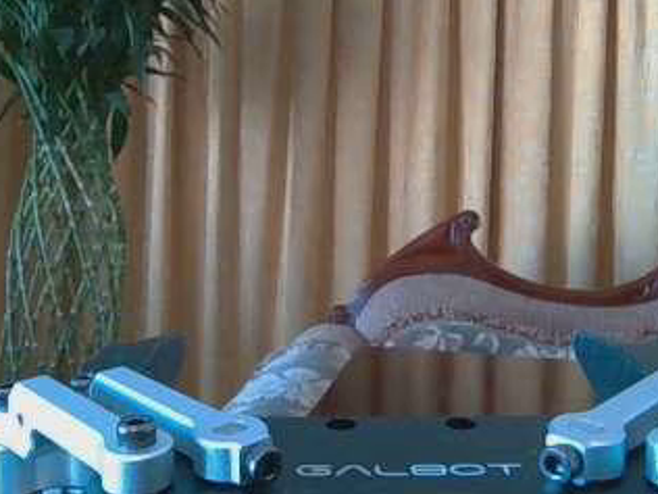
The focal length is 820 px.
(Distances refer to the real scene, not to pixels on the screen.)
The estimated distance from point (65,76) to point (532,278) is 1.48 meters.
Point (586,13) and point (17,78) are 1.67 meters apart.
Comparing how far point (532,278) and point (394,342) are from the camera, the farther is point (532,278).
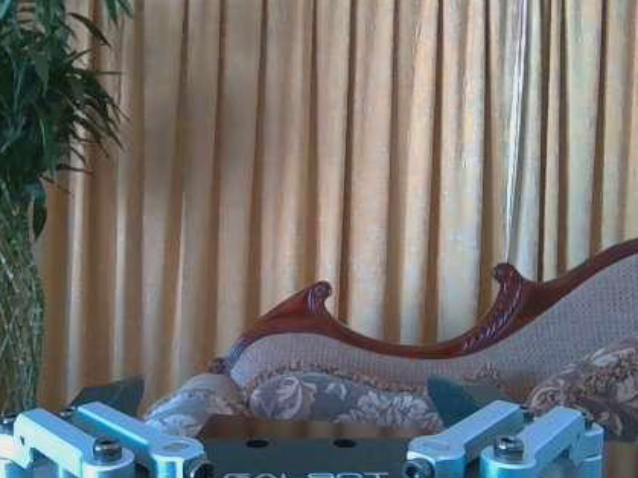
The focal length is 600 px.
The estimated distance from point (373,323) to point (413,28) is 1.18 meters.
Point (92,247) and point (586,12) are 2.18 meters apart.
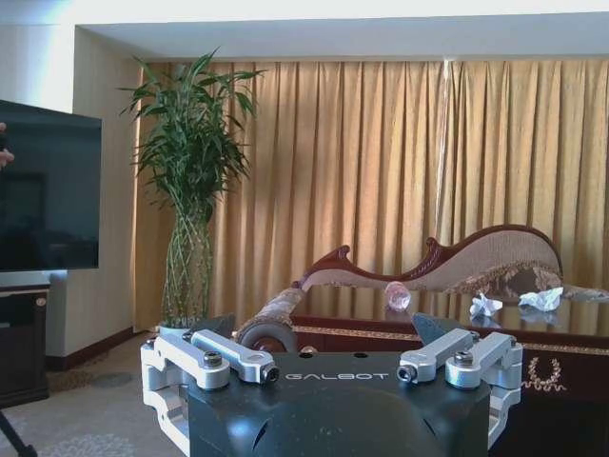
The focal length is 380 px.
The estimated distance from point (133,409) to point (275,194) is 1.80 meters.
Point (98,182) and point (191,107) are 0.77 meters apart.
